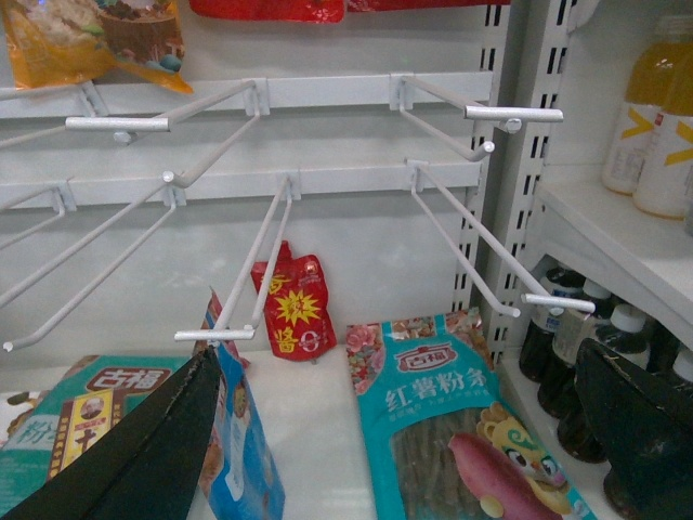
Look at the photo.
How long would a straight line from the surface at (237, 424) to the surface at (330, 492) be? 5.8 inches
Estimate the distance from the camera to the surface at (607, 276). 16.6 inches
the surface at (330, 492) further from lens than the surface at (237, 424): yes
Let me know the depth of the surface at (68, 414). 17.4 inches
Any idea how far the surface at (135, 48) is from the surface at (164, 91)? 2.1 inches
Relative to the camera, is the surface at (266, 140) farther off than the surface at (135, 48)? yes
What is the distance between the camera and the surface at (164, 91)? 16.9 inches
